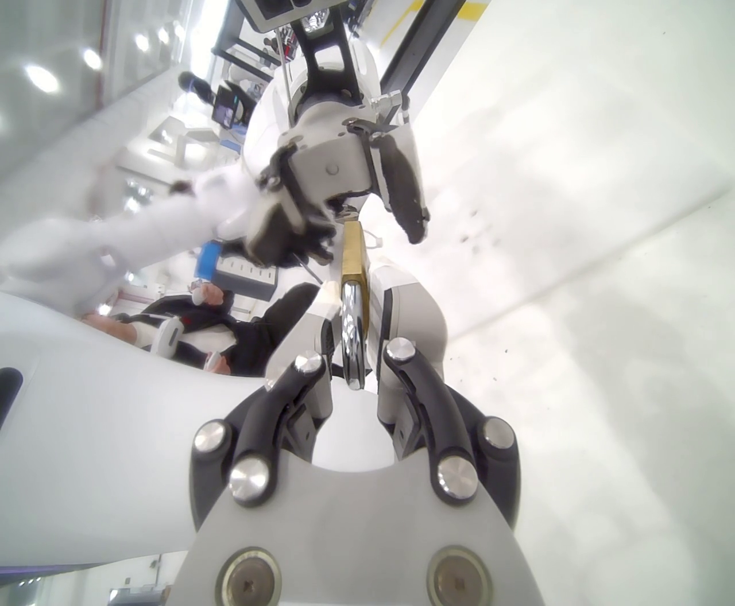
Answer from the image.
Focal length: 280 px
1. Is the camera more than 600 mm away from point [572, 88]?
No
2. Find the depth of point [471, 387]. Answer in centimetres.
28.4 cm
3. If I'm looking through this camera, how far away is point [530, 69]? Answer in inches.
12.4 in
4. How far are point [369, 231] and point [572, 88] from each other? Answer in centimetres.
38.1 cm
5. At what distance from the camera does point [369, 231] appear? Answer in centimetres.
57.6 cm
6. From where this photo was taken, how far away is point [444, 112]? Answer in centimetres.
44.7 cm
